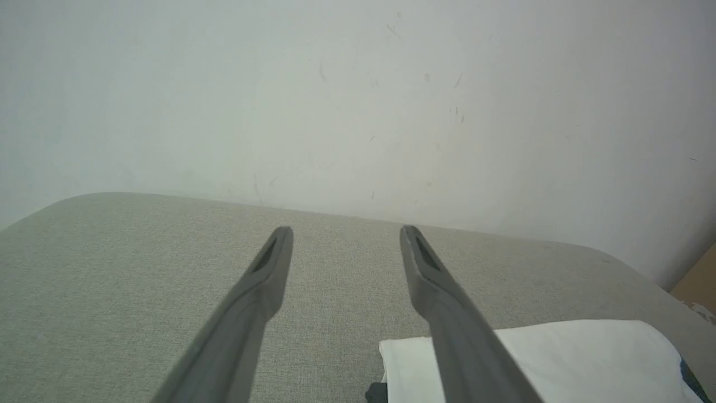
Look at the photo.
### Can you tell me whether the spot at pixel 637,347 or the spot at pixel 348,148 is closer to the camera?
spot at pixel 637,347

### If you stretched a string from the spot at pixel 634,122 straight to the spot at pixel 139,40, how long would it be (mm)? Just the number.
1038

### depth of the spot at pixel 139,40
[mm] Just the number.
462

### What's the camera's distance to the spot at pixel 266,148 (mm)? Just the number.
571

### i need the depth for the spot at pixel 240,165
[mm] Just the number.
585

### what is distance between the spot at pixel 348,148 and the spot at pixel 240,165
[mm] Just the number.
234

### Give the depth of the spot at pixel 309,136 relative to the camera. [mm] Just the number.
567

